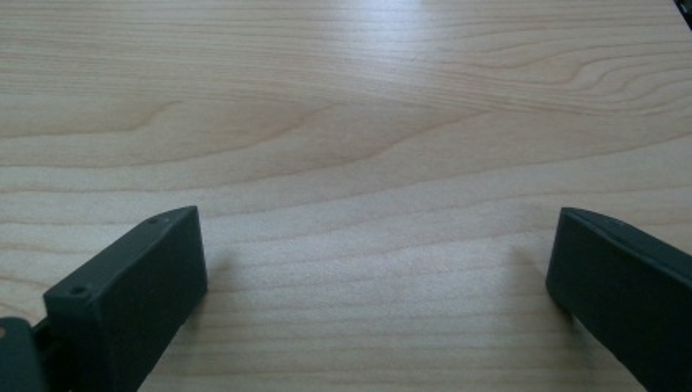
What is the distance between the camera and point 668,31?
14.4 centimetres

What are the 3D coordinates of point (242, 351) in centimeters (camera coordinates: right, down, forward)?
(-2.6, 3.9, 8.8)

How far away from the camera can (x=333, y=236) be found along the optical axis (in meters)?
0.102

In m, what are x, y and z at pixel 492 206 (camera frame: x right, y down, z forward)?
(0.044, 0.003, 0.107)

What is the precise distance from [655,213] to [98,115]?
183mm

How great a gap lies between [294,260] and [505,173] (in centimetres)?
7.1

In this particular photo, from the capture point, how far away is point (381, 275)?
0.097 m

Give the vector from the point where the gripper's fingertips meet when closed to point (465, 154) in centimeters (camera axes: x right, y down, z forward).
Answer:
(3.1, -2.0, 0.3)

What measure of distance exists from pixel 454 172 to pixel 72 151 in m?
0.124

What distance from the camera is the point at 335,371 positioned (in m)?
0.087

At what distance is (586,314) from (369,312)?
0.049 meters

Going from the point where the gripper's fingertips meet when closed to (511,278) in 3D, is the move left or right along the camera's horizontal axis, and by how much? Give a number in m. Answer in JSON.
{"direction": "right", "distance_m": 0.037}

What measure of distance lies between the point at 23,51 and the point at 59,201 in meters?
0.075

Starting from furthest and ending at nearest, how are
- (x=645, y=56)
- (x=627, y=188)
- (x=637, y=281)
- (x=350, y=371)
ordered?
(x=645, y=56) > (x=627, y=188) > (x=350, y=371) > (x=637, y=281)

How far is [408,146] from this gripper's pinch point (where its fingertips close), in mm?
26

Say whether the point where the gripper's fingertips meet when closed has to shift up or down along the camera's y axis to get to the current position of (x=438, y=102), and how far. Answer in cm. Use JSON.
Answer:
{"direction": "up", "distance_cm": 4.0}

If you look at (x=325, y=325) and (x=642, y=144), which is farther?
(x=642, y=144)

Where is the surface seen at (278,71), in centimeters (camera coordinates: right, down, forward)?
(-2.5, -4.6, 13.2)

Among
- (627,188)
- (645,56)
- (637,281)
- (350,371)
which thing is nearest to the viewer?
(637,281)

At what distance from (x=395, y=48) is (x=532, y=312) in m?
0.103

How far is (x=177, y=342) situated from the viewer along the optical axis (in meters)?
0.089

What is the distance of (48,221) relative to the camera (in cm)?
10.4

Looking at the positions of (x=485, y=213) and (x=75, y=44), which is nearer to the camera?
(x=485, y=213)

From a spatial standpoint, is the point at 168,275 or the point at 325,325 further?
the point at 325,325

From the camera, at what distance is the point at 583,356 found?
89mm

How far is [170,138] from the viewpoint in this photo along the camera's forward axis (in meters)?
0.118

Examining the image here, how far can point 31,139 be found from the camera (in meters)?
0.118
